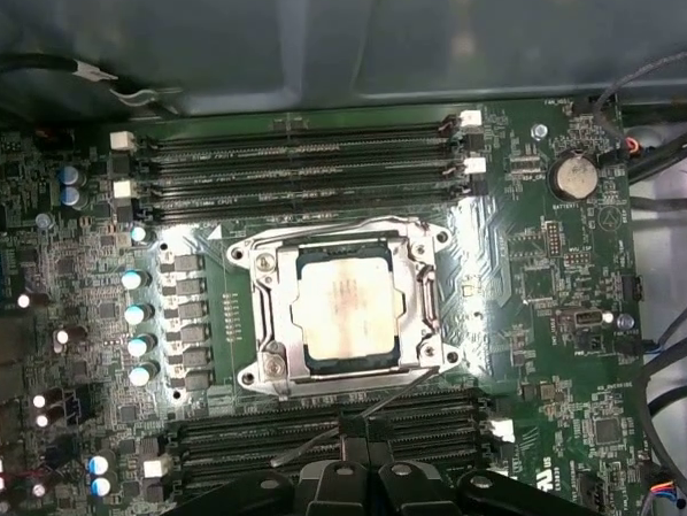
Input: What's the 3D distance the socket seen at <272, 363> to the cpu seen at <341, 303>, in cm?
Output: 4.1 centimeters
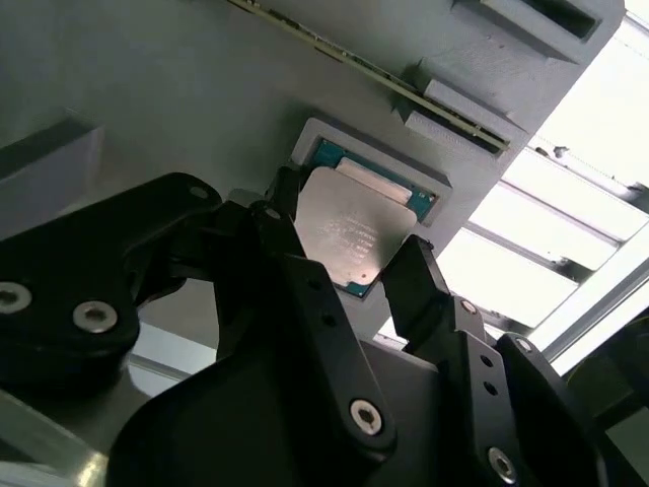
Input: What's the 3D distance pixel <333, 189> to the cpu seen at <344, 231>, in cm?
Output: 1.6 centimeters
